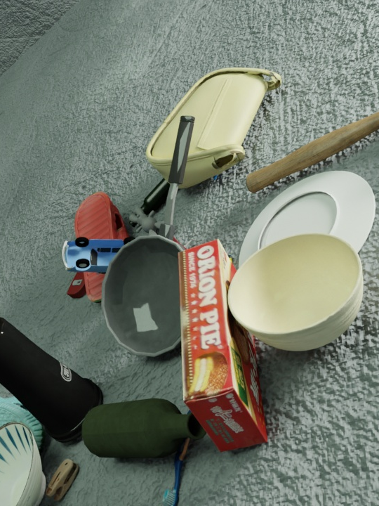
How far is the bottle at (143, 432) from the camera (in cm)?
80.9
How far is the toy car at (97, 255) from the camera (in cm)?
111.1
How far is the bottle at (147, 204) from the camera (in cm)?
120.2
